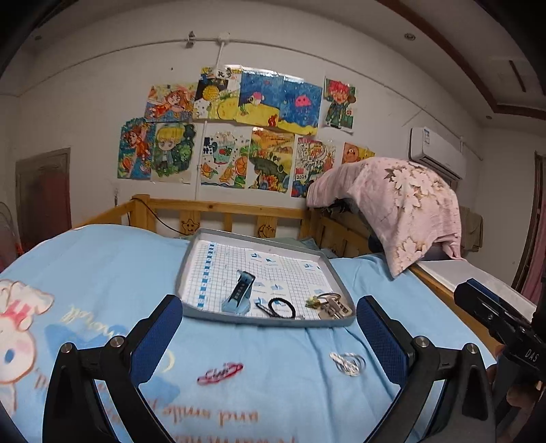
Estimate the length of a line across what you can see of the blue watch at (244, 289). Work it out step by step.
Actual size ≈ 7.1 cm
Edge pixels: (232, 313), (252, 274)
Size in pixels = √((252 - 232)² + (313 - 274)²) = 44 px
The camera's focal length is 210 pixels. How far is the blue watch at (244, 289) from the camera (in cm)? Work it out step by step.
Distance = focal length · actual size / size in pixels = 210 · 7.1 / 44 = 33.9 cm
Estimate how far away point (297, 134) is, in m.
1.12
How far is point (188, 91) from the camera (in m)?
0.92
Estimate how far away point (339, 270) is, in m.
0.55
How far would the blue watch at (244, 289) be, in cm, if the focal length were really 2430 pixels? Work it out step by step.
Distance = focal length · actual size / size in pixels = 2430 · 7.1 / 44 = 392.1 cm
